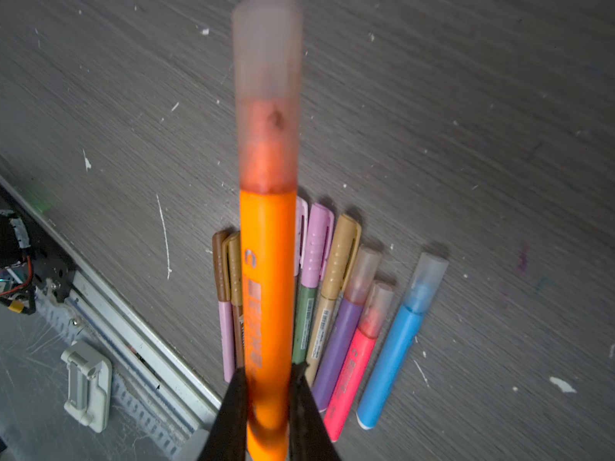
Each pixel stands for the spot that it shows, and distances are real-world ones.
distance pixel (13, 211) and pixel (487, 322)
About 49.4 cm.
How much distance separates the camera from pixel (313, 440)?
About 6.1 cm.
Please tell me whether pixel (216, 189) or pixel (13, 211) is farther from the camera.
Pixel (13, 211).
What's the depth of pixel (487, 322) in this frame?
About 18.0 cm.
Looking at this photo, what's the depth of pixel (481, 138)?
About 16.2 cm.
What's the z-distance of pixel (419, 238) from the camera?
About 18.0 cm.
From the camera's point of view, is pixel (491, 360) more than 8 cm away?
Yes.
